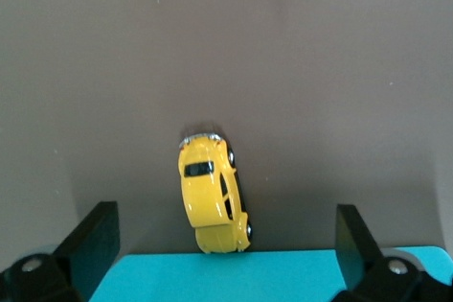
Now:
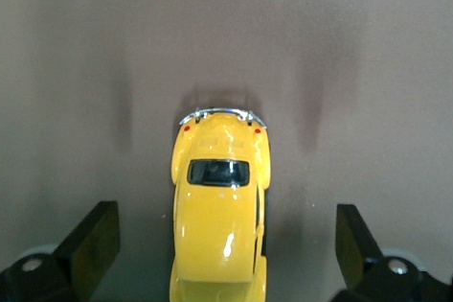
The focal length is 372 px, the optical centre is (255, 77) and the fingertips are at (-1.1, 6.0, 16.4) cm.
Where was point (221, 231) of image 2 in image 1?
[205, 199]
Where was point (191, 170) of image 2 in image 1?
[185, 170]
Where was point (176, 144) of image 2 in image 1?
[179, 157]
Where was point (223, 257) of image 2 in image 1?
[209, 212]
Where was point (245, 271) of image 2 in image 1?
[223, 218]
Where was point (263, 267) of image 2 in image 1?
[244, 215]
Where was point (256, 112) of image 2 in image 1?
[218, 133]
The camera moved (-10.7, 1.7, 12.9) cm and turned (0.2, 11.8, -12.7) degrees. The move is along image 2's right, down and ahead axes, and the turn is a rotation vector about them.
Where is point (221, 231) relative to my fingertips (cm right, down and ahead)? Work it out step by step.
Match in image 1: (205, 199)
Lens distortion: small
Without the rotation = (205, 199) rotated by (-0.2, -11.8, 12.7) degrees = (96, 184)
Shift in x = 96 - 221 = -125 px
Pixels from centre = 96 - 255 = -159 px
Depth = (focal length * move right - pixels from centre * move ahead) / shift = (372 * (-10.7) - (-159) * 12.9) / (-125) = (-3980.4 - (-2051.1)) / (-125) = -1929.3 / (-125) = 15.4 cm
Right of the camera = (x - centre x) * depth / focal length = (221 - 255) * 15.4 / 372 = -1.4 cm
Down from the camera = (y - centre y) * depth / focal length = (231 - 77) * 15.4 / 372 = 6.4 cm
Offset = (right, down, depth) - fingertips = (-1.4, 6.4, 15.4) - (-1.1, 6.0, 16.4) = (-0.3, 0.4, -1.0) cm
Between the fingers? yes
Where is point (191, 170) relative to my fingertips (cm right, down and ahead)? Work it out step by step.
Match in image 1: (185, 170)
Lens distortion: small
Without the rotation = (185, 170) rotated by (-0.2, -11.8, 12.7) degrees = (81, 150)
Shift in x = 81 - 191 = -110 px
Pixels from centre = 81 - 255 = -174 px
Depth = (focal length * move right - pixels from centre * move ahead) / shift = (372 * (-10.7) - (-174) * 12.9) / (-110) = (-3980.4 - (-2244.6)) / (-110) = -1735.8 / (-110) = 15.8 cm
Right of the camera = (x - centre x) * depth / focal length = (191 - 255) * 15.8 / 372 = -2.7 cm
Down from the camera = (y - centre y) * depth / focal length = (170 - 77) * 15.8 / 372 = 4.0 cm
Offset = (right, down, depth) - fingertips = (-2.7, 4.0, 15.8) - (-1.1, 6.0, 16.4) = (-1.6, -2.0, -0.6) cm
Between the fingers? no
